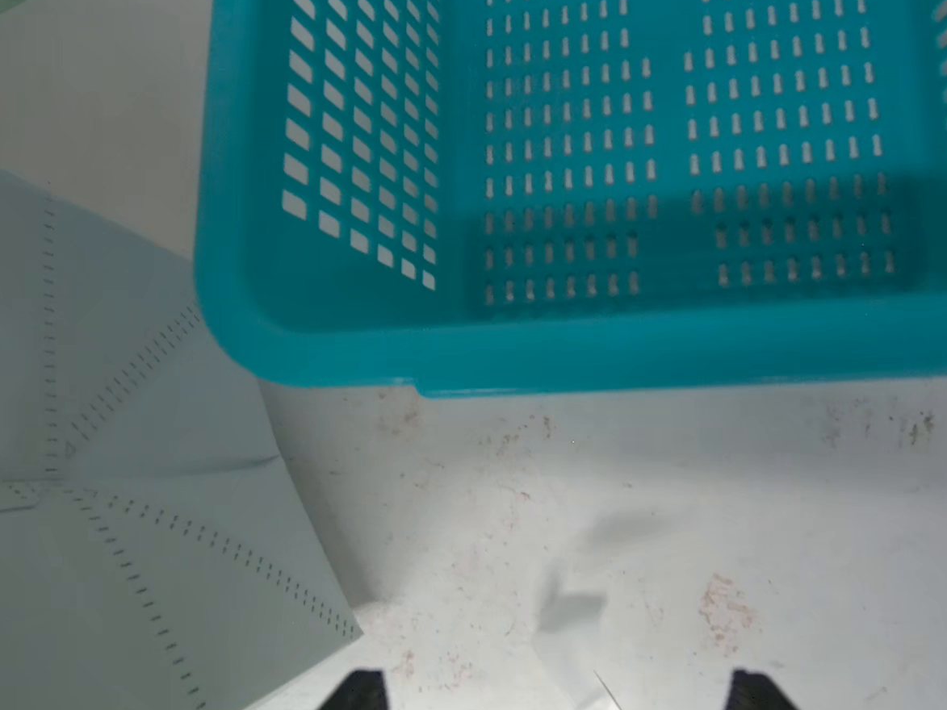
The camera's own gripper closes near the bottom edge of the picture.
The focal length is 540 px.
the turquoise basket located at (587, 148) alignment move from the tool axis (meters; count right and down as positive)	0.02, -0.07
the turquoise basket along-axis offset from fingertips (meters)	0.20
